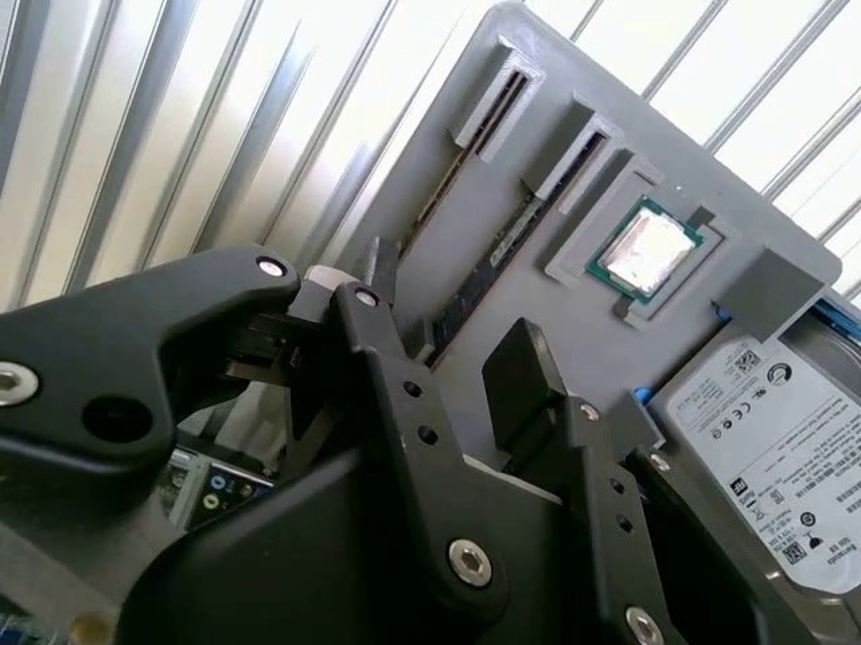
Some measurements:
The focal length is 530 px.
Q1. Let me know the depth of the processor chip at x=650, y=245. Answer in a sentence.
A1. It's roughly 221 mm from the lens.

Q2. Would you mind estimating how wide the processor chip at x=650, y=245 is? Tell me briefly.
A2. About 35 mm, judging by the image.

